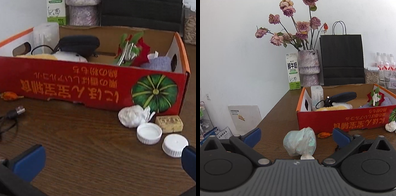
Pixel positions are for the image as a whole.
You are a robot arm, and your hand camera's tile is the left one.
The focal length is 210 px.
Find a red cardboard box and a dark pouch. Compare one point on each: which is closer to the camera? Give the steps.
Red cardboard box: pixel (86, 85), depth ≈ 28.1 cm
Dark pouch: pixel (80, 45), depth ≈ 34.8 cm
Comparison: 28.1 < 34.8
Closer to the camera: red cardboard box
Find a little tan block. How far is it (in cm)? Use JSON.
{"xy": [169, 123], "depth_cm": 25.8}
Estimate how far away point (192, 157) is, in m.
0.11
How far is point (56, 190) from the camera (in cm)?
18.2
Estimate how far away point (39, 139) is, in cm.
24.2
